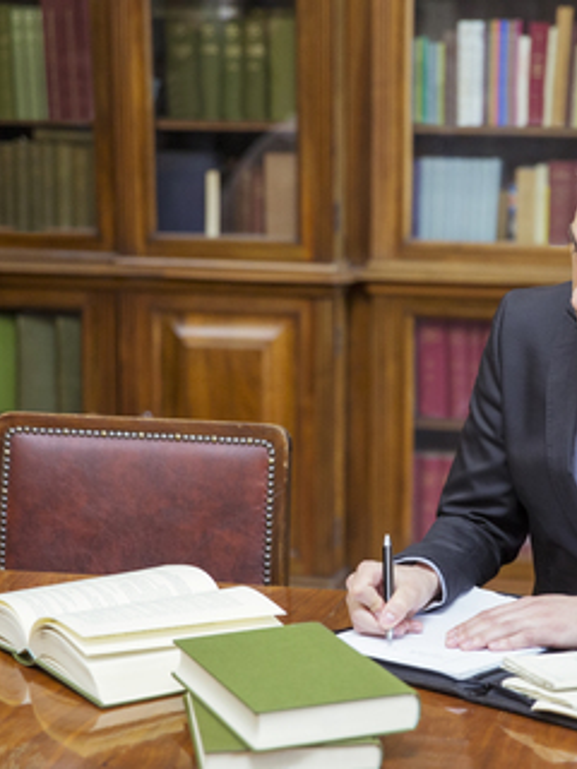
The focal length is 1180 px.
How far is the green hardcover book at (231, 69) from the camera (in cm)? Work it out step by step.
Opposite edges: (233, 20), (232, 120)
Physical size ≈ 26.8 cm
Size in the image = √((233 - 232)² + (120 - 20)²) = 100 px
Distance from the camera = focal length × physical size / size in the image = 1180 × 26.8 / 100 = 316.2 cm
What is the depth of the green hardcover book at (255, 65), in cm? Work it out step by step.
Opposite edges: (256, 9), (255, 120)
Physical size ≈ 29.6 cm
Size in the image = √((256 - 255)² + (120 - 9)²) = 111 px
Distance from the camera = focal length × physical size / size in the image = 1180 × 29.6 / 111 = 314.7 cm
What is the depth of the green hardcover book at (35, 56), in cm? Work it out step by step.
Opposite edges: (33, 7), (40, 119)
Physical size ≈ 31.2 cm
Size in the image = √((40 - 33)² + (119 - 7)²) = 112 px
Distance from the camera = focal length × physical size / size in the image = 1180 × 31.2 / 112 = 328.7 cm
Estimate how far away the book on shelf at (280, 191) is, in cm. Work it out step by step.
Opposite edges: (280, 151), (280, 240)
Physical size ≈ 23.6 cm
Size in the image = 240 - 151 = 89 px
Distance from the camera = focal length × physical size / size in the image = 1180 × 23.6 / 89 = 312.9 cm
